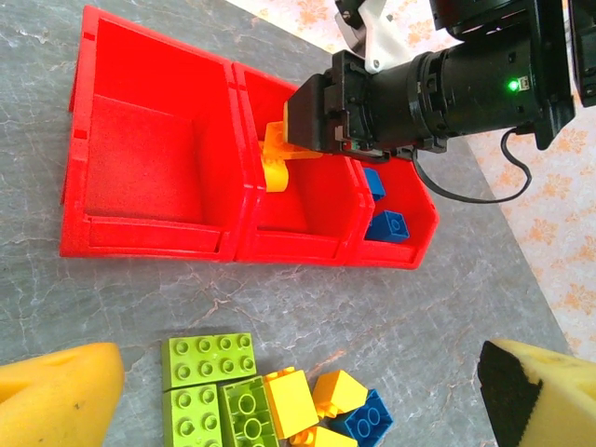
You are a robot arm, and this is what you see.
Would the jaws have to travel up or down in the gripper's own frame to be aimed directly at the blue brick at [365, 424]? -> down
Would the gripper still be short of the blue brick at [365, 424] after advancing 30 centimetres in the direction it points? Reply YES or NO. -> NO
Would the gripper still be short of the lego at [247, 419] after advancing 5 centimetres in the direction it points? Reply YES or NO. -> YES
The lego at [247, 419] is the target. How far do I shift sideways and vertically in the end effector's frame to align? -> 3.4 centimetres left, 15.7 centimetres down
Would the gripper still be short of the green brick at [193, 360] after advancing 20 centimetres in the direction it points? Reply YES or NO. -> NO
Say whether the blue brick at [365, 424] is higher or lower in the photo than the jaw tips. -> lower
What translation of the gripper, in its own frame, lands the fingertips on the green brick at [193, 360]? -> 7.2 centimetres left, 12.1 centimetres down, 11.4 centimetres forward
